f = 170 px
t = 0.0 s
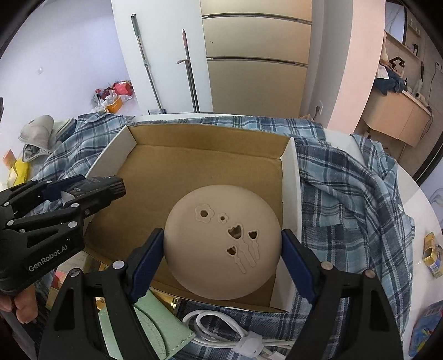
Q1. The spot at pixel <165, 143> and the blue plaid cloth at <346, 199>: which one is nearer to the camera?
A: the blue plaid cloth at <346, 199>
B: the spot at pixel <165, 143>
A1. A

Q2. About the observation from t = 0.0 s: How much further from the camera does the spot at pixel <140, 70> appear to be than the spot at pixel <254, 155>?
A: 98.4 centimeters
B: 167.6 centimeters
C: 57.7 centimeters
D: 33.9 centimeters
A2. A

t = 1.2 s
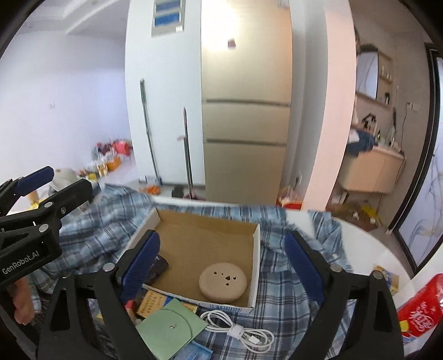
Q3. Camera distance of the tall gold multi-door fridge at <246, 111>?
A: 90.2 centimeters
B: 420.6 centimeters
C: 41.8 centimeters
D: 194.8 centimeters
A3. A

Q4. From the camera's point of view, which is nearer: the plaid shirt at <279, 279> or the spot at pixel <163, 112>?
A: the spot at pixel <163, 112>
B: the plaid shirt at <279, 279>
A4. B

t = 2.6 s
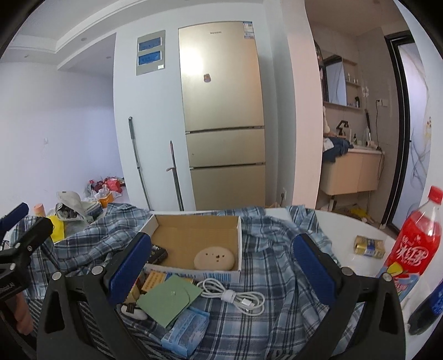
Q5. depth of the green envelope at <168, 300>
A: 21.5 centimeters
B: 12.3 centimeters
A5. A

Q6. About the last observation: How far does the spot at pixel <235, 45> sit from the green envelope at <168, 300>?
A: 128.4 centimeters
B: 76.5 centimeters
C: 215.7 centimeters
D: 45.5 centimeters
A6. A

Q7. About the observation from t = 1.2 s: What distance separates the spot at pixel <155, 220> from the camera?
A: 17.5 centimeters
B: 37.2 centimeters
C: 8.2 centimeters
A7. B

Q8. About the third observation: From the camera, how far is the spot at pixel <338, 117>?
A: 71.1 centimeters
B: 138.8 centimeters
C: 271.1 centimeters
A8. B

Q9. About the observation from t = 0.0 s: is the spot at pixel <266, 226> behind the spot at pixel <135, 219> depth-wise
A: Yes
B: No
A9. B

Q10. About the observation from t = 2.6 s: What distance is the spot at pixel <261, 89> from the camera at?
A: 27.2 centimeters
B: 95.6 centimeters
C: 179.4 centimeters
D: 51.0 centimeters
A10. B

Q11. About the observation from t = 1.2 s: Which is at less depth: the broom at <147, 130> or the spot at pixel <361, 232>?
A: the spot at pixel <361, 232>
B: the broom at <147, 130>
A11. A

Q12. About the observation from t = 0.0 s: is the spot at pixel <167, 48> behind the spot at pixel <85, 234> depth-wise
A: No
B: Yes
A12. B

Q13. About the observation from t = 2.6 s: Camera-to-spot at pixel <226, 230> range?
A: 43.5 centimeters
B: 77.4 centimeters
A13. A

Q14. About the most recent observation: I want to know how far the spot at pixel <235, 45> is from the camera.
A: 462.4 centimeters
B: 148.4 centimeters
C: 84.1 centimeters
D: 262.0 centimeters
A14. C

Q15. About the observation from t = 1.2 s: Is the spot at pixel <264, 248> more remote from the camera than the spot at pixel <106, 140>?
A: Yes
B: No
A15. B

